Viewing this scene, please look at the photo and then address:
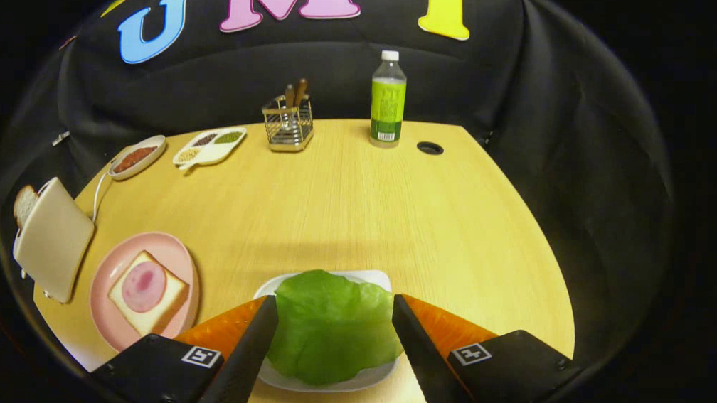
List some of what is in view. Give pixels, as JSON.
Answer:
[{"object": "white tray", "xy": [368, 379]}, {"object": "pink plate", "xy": [112, 313]}, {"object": "slice", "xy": [25, 204]}, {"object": "bread", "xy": [147, 293]}, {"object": "leafy greens", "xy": [333, 332]}, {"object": "toaster", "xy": [52, 240]}]

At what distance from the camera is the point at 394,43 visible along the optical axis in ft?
1.610

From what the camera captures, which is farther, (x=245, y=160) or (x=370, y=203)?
(x=245, y=160)

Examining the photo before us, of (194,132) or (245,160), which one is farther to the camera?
(194,132)

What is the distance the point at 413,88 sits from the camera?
2.033 ft

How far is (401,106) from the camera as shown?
1.322 feet

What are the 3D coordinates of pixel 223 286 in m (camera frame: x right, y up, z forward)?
(-0.152, -0.111, 0.217)

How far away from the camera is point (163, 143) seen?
1.544 ft

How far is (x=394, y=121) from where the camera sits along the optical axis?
417 millimetres

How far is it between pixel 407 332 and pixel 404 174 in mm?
317

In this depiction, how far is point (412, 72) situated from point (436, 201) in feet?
1.617

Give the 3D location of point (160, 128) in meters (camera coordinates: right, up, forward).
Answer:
(-0.689, 0.312, 0.561)

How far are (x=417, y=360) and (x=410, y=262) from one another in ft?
0.572

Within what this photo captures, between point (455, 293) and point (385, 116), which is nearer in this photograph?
point (455, 293)

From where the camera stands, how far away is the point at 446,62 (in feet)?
1.792

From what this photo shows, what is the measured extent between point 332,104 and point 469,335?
675mm

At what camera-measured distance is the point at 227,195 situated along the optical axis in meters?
0.339

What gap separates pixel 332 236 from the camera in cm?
28.5
